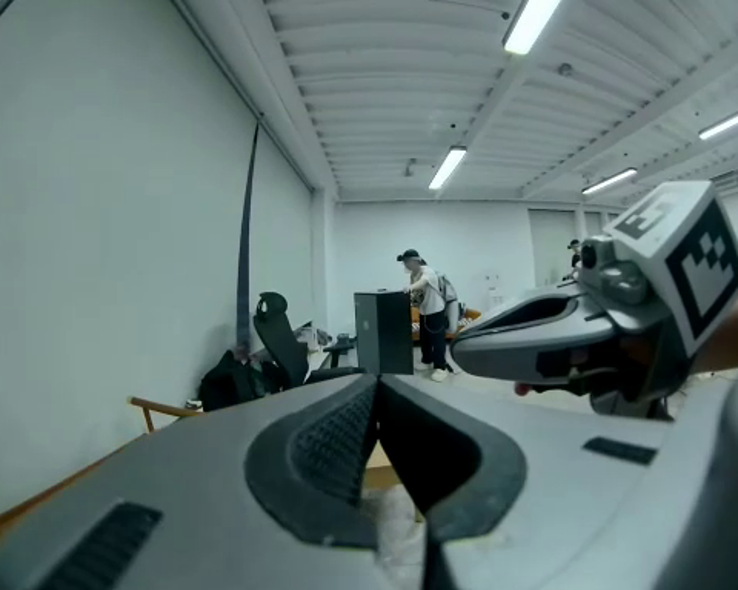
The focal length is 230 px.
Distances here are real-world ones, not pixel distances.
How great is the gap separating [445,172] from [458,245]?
2.005m

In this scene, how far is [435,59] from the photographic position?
4.583 ft

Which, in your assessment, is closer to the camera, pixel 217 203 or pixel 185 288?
pixel 185 288

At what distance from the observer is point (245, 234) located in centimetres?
175.2

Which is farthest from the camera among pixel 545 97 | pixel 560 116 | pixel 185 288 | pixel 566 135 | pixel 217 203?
pixel 566 135

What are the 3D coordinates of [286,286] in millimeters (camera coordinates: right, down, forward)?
(-982, -86, 2713)

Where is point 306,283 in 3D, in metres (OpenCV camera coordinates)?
(-0.962, -0.166, 3.545)

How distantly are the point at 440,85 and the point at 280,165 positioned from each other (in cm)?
199.6

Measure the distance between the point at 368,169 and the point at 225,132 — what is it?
2.987m

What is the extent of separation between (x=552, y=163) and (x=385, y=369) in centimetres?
468.7

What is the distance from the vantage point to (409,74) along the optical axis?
1612mm

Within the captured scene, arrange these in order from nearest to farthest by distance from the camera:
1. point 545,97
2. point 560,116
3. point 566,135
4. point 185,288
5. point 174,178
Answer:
point 174,178, point 185,288, point 545,97, point 560,116, point 566,135

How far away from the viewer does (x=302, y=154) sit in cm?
257.9

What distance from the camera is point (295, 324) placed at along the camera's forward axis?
9.832ft

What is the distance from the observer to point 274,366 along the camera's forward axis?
1.715 m

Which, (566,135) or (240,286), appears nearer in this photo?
(240,286)

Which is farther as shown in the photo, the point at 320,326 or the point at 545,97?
the point at 320,326

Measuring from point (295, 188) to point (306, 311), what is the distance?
1.808 meters

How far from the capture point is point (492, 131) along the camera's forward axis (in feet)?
8.255

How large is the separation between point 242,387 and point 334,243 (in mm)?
3711

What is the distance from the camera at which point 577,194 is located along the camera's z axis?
452.2 centimetres

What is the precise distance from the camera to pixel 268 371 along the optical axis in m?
1.555

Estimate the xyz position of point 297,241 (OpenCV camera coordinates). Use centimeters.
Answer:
(-100.3, -72.4, 311.5)
